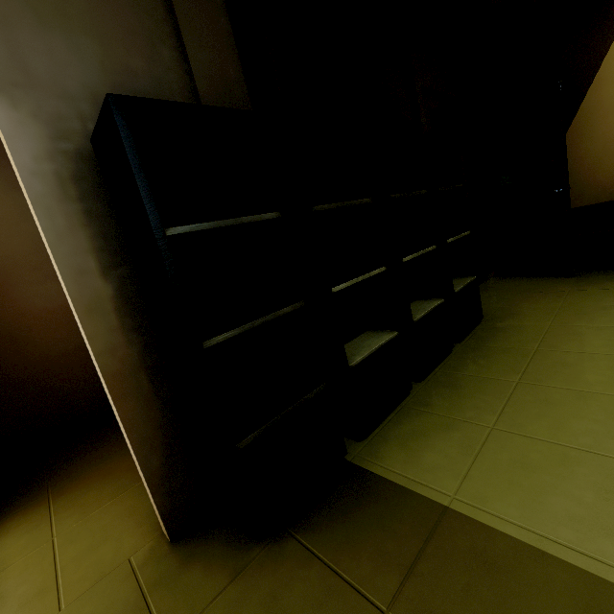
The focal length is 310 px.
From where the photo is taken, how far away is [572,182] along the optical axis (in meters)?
3.85

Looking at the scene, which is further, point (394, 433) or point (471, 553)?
point (394, 433)

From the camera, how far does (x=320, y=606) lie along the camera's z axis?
988mm

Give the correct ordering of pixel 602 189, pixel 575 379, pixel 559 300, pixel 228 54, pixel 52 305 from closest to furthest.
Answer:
1. pixel 228 54
2. pixel 575 379
3. pixel 52 305
4. pixel 559 300
5. pixel 602 189

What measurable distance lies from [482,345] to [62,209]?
9.01 feet

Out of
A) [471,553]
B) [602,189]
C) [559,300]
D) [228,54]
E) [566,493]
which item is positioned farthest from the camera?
[602,189]

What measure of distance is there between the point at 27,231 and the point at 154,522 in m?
2.62

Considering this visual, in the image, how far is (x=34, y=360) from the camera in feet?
8.66

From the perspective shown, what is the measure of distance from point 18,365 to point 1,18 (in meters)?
2.54

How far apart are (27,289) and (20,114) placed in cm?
215

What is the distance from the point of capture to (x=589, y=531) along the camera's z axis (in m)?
1.01

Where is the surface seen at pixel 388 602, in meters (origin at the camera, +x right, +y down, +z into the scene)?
(0.25, 0.92, 0.96)

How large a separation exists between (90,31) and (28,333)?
2462 millimetres

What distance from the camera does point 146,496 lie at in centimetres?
171

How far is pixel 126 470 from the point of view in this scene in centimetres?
200

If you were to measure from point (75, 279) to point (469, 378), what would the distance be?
7.33 feet

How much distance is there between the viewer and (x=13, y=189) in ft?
8.45

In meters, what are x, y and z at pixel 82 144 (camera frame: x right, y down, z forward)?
(-0.86, -0.62, 1.18)

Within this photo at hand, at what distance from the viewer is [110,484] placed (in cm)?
190

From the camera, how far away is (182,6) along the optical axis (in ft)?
4.68

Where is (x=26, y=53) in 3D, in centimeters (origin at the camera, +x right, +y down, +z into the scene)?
(-98, -89, 107)

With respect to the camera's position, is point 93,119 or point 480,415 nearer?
point 93,119

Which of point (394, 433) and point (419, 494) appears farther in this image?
point (394, 433)
